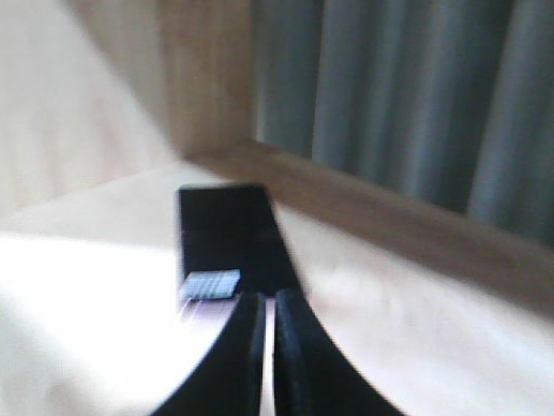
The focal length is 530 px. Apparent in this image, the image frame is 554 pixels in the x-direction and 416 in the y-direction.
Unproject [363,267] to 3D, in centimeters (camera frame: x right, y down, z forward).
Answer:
(6.0, 4.1, 37.0)

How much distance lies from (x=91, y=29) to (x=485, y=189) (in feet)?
1.12

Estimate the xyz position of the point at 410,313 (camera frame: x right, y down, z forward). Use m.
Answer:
(0.080, 0.063, 0.321)

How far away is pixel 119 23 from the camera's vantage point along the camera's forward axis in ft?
1.37

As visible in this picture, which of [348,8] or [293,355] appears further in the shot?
[348,8]

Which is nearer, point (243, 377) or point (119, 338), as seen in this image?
point (243, 377)

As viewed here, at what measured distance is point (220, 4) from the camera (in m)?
0.49

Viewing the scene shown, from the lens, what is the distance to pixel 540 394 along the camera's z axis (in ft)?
0.87

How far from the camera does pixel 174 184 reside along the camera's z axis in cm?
47.9

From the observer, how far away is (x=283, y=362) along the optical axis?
0.299ft

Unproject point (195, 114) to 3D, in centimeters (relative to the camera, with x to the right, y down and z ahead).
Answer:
(-7.9, -9.1, 51.1)

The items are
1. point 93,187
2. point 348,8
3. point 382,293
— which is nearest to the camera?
point 382,293

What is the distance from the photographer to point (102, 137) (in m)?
0.44

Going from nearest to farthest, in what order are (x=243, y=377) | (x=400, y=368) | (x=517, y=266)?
(x=243, y=377) < (x=400, y=368) < (x=517, y=266)

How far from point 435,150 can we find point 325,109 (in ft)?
0.42

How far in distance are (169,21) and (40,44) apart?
4.57 inches

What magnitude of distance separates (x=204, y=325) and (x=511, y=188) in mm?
285

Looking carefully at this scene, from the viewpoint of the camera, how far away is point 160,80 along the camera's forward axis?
0.47 metres

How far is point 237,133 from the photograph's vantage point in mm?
565

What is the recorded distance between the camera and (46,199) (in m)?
0.42

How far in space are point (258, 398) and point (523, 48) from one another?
416 mm

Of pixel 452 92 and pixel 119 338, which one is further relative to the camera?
pixel 452 92

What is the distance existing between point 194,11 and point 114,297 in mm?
273
